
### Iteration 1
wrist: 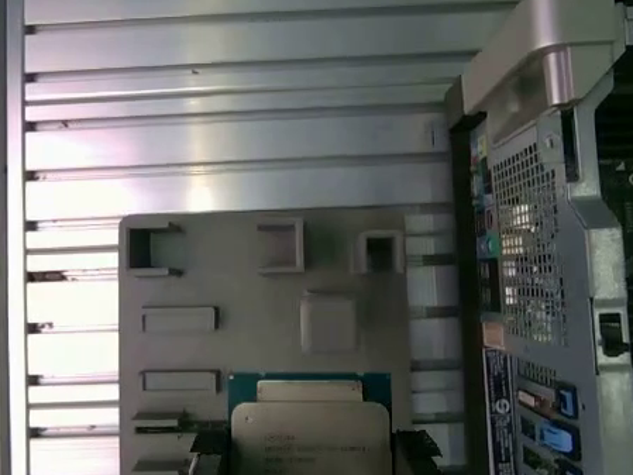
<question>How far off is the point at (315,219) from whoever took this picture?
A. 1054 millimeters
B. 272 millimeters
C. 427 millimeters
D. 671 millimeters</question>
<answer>C</answer>
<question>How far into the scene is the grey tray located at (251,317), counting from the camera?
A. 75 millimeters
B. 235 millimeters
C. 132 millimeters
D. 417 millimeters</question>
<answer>D</answer>

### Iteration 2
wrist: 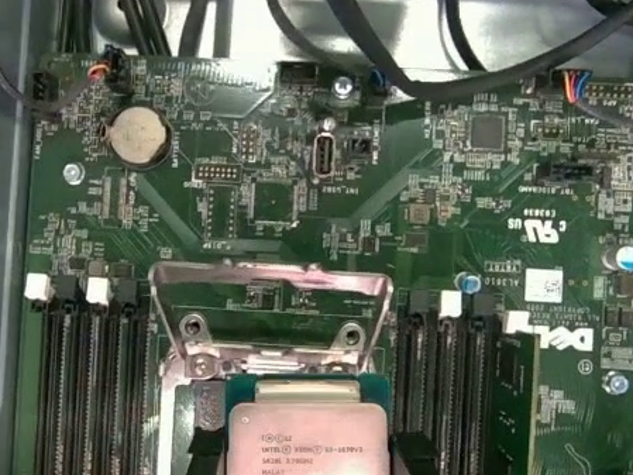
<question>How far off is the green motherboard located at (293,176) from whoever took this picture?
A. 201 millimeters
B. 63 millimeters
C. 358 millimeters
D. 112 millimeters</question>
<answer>A</answer>
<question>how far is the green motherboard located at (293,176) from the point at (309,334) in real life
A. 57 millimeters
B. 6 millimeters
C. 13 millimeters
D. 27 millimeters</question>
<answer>A</answer>

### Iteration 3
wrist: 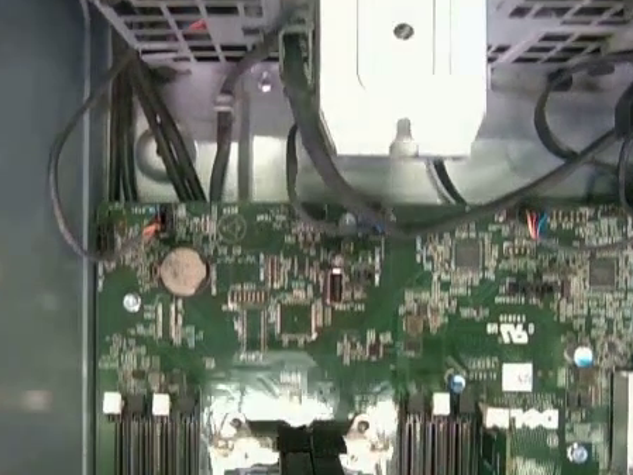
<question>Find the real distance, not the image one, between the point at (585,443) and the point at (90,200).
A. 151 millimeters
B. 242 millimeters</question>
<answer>B</answer>
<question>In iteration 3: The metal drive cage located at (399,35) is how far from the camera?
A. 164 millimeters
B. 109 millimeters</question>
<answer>A</answer>
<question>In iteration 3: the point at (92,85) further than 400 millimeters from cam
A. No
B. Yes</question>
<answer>A</answer>
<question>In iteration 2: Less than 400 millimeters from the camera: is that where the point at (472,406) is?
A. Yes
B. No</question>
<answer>A</answer>
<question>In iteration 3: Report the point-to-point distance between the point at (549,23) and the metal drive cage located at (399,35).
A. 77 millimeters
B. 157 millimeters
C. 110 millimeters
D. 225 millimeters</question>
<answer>A</answer>
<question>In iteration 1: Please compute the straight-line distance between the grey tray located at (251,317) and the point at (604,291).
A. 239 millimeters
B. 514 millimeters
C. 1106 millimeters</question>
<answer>A</answer>
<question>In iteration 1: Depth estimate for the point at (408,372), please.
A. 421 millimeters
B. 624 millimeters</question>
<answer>A</answer>
